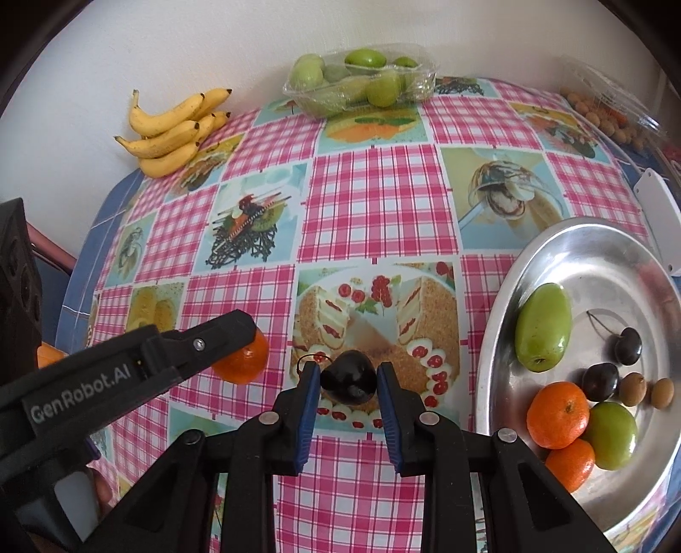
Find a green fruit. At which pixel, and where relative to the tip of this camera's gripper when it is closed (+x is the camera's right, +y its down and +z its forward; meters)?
(542,326), offset (0.108, -0.021, -0.015)

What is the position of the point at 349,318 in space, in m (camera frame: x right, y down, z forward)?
(0.003, 0.013, 0.179)

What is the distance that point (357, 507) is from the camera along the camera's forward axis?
131 mm

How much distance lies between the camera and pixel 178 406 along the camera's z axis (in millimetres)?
188

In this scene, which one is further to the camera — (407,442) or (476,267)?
(476,267)

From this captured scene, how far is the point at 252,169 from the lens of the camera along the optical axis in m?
0.266

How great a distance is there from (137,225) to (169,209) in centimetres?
9.2

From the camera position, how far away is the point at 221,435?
7.3 cm

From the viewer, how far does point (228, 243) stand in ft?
0.773

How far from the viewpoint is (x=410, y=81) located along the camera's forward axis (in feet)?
0.699

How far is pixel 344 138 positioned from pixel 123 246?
1.266 ft

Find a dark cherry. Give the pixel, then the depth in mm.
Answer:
(349,377), 120 mm

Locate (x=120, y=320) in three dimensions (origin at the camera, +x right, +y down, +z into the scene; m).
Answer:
(-0.300, 0.028, 0.253)

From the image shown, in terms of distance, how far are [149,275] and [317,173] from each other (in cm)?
23.8

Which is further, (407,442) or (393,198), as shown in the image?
(393,198)

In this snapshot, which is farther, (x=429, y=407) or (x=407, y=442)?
(x=429, y=407)

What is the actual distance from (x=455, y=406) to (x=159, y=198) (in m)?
0.468

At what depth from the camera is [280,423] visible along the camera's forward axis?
77 mm

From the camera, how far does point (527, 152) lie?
18.8 cm

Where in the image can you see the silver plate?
(612, 247)
